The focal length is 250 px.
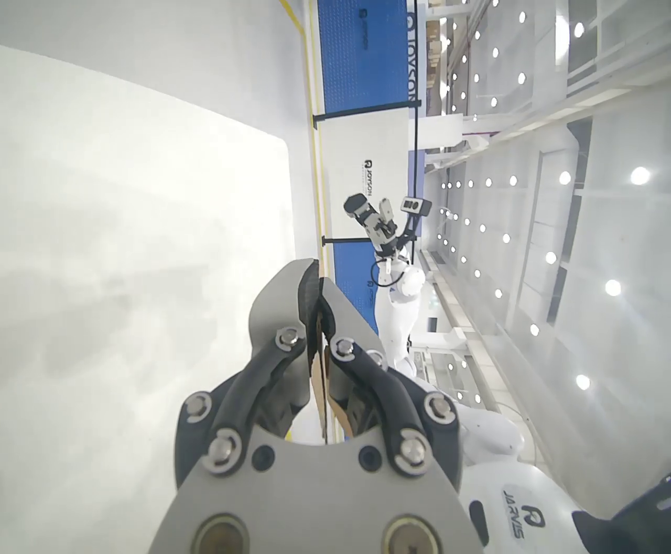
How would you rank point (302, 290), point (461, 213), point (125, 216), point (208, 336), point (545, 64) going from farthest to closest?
point (461, 213) → point (545, 64) → point (208, 336) → point (125, 216) → point (302, 290)

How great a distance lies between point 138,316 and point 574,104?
5780 mm

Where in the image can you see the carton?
(318, 367)

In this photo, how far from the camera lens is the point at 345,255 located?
3414mm

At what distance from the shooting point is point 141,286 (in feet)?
0.960

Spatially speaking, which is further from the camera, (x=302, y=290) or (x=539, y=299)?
(x=539, y=299)

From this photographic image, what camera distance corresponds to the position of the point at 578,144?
153.03 inches

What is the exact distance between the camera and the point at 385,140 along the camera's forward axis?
2.782 metres

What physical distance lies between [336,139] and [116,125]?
3106 millimetres

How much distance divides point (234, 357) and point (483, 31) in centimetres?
790.9

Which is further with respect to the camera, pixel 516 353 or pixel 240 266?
pixel 516 353

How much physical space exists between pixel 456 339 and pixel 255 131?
22.624ft

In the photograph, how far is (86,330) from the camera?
23.4 centimetres

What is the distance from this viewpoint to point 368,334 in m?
0.097

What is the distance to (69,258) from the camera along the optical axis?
8.55 inches

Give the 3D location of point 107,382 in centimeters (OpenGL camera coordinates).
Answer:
(-22.6, -10.7, -25.3)

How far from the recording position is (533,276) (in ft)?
15.654

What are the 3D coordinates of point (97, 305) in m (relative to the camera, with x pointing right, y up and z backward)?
(-0.226, -0.024, -0.243)
